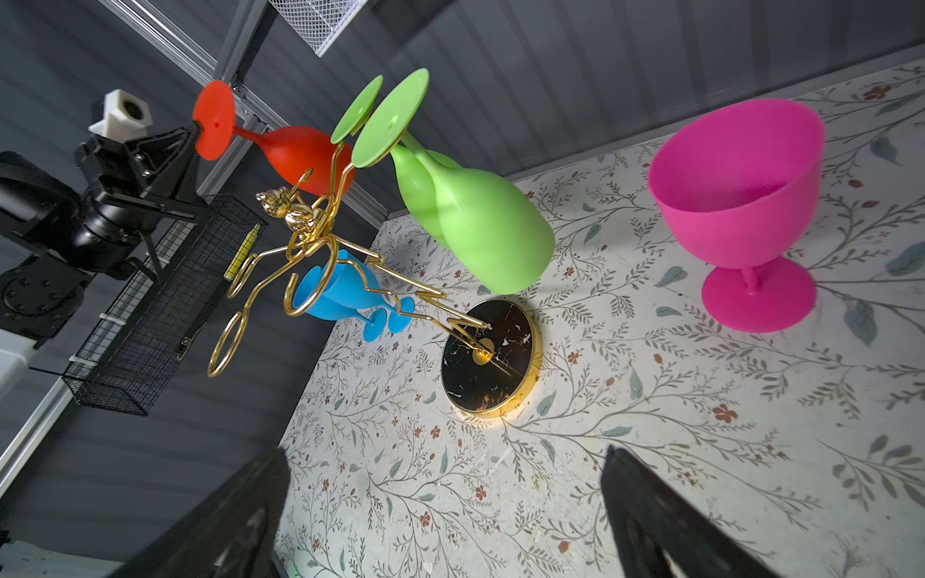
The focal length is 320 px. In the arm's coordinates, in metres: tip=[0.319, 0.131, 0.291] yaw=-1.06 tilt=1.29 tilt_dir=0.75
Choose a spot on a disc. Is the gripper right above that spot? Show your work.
Disc: at (486, 388)
Where the gripper would land: (662, 546)
Offset right in the image ~ -0.137 m
Offset up in the image ~ 0.158 m
Image right, in the arm's axes = (cos(yaw), sin(yaw)) = (cos(-1.06), sin(-1.06)) = (0.489, -0.872)
Image up, in the arm's axes = (-sin(yaw), cos(yaw)) = (0.872, 0.489)
Move = offset right * image right + offset up * image up = -0.137 * (0.489, -0.872) + 0.158 * (0.872, 0.489) = (0.071, 0.197) m
Goal = tip + move = (0.319, 0.131) + (0.071, 0.197) = (0.390, 0.328) m
Distance to move = sqrt(0.071**2 + 0.197**2) = 0.209 m
Lined up (within 0.02 m)? 0.209 >= 0.02, so no
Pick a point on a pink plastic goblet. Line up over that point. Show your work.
Pink plastic goblet: at (737, 171)
Where the gripper would land: (662, 546)
Offset right in the image ~ 0.158 m
Offset up in the image ~ 0.190 m
Image right, in the arm's axes = (cos(yaw), sin(yaw)) = (cos(-1.06), sin(-1.06)) = (0.489, -0.872)
Image up, in the arm's axes = (-sin(yaw), cos(yaw)) = (0.872, 0.489)
Move = offset right * image right + offset up * image up = 0.158 * (0.489, -0.872) + 0.190 * (0.872, 0.489) = (0.243, -0.045) m
Goal = tip + move = (0.319, 0.131) + (0.243, -0.045) = (0.562, 0.086) m
Distance to move = sqrt(0.243**2 + (-0.045)**2) = 0.247 m
Already lined up (within 0.02 m)? 0.247 >= 0.02, so no
